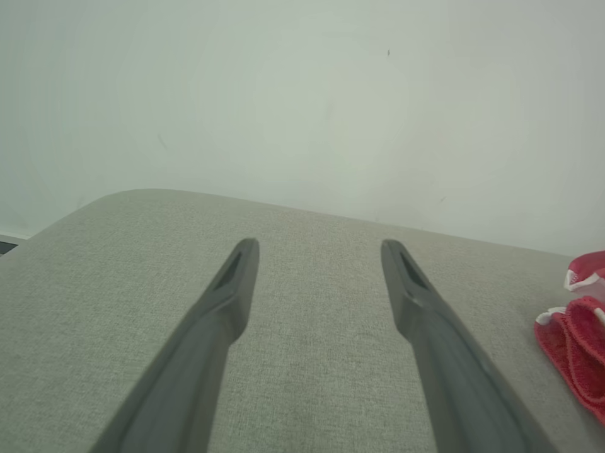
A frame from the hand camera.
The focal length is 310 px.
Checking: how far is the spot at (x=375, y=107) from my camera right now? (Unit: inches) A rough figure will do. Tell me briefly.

From where the picture was taken, the spot at (x=375, y=107) is about 22 in away.

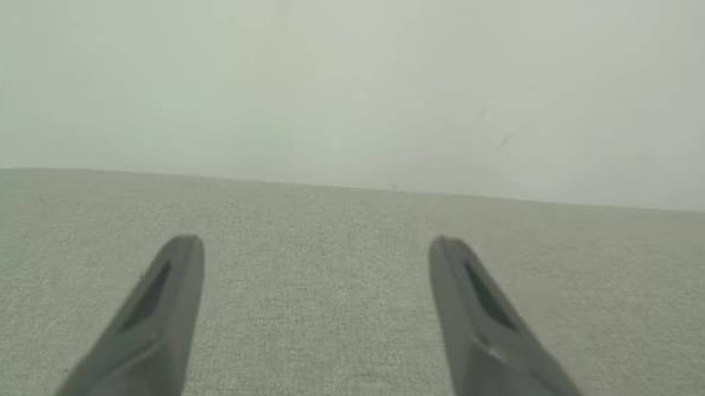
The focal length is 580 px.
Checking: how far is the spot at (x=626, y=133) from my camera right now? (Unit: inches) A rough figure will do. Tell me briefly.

From where the picture was taken, the spot at (x=626, y=133) is about 27 in away.

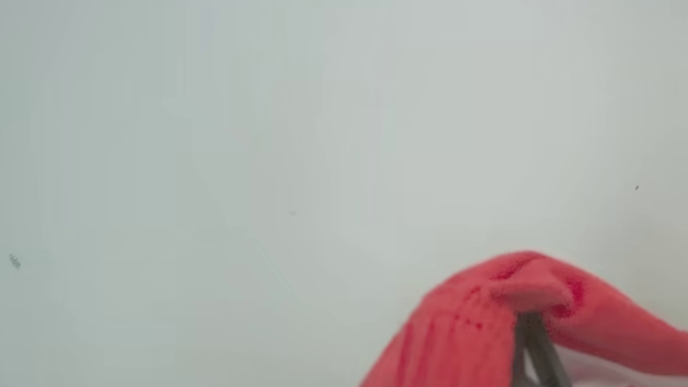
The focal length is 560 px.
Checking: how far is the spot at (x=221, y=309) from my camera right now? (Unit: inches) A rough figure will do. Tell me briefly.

From where the picture was taken, the spot at (x=221, y=309) is about 17 in away.

